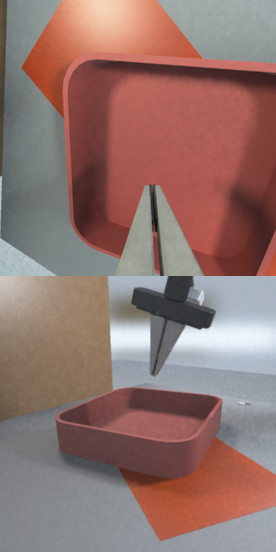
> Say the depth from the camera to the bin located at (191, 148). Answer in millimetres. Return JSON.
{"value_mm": 261}
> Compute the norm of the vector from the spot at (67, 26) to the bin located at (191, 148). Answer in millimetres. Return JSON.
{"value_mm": 238}
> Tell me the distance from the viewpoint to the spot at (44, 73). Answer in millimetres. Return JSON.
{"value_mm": 302}
